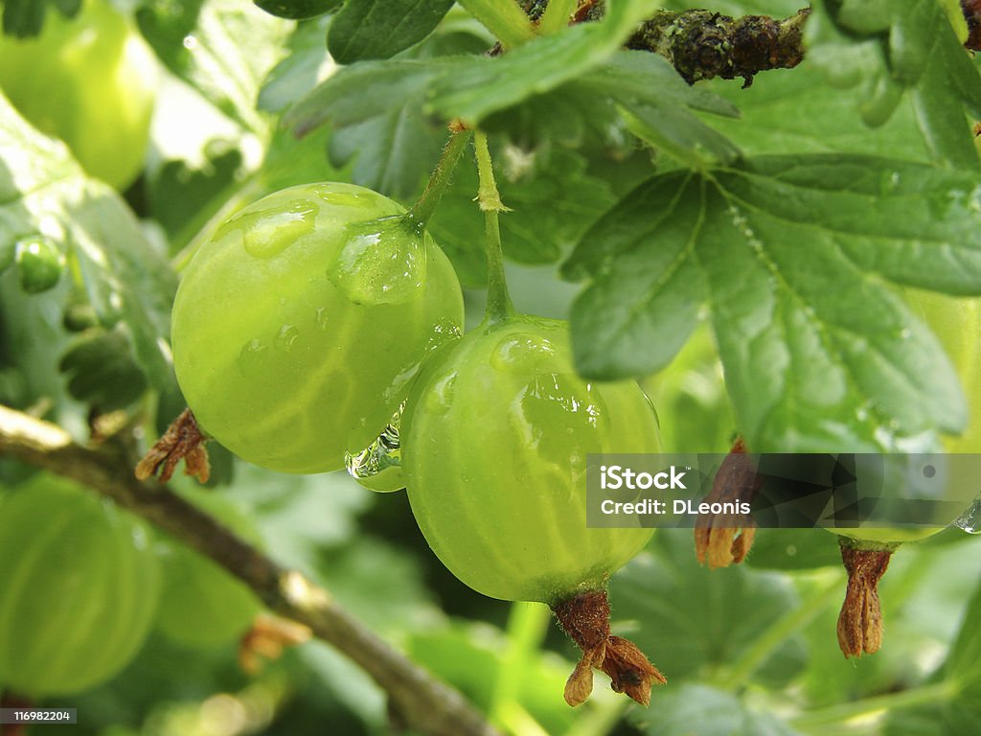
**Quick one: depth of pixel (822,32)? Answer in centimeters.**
Roughly 9.7 centimeters.

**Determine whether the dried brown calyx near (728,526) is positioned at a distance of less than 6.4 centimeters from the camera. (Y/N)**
N

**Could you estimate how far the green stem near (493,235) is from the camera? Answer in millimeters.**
Depth: 111 millimeters.

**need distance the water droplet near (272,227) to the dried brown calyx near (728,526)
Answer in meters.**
Just about 0.037 meters.

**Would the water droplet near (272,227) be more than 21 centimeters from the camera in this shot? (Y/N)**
N

